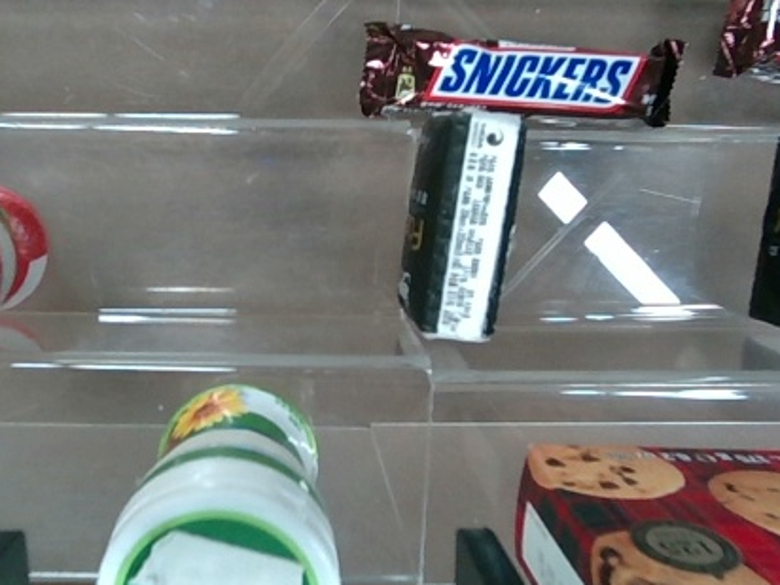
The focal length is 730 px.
The sideways and vertical offset from the gripper's axis to the green gum at (224,574) is zero centimetres left and one centimetre down.
In this image, the depth of the green gum at (224,574) is roughly sixteen centimetres.
